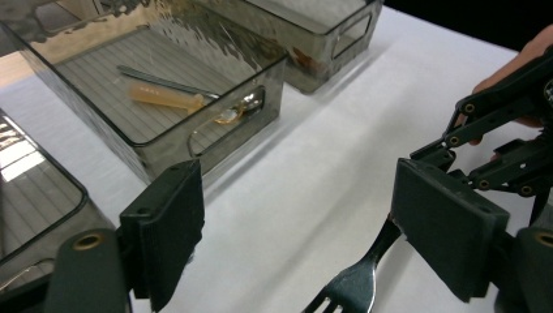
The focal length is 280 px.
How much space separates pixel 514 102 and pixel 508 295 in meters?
0.153

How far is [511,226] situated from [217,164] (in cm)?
26.5

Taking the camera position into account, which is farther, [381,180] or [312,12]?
[312,12]

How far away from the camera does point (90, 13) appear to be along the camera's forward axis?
341 mm

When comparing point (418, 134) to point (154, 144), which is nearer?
point (154, 144)

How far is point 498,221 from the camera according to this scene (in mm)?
64

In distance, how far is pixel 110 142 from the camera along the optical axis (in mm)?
242

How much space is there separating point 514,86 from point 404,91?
7.38 inches

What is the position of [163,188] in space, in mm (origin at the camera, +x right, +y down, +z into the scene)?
(-31, 9, 77)

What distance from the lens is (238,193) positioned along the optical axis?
0.248 m

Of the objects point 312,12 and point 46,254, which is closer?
point 46,254

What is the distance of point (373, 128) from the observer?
0.305 meters

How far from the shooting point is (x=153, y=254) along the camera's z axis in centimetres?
6.7

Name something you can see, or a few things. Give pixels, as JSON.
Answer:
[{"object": "tines", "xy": [355, 279]}]

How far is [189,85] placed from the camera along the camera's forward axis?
32.5 centimetres

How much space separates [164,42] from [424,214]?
387 millimetres

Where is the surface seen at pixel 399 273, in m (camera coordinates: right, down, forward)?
(0.094, 0.089, 0.215)

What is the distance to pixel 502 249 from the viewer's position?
64mm
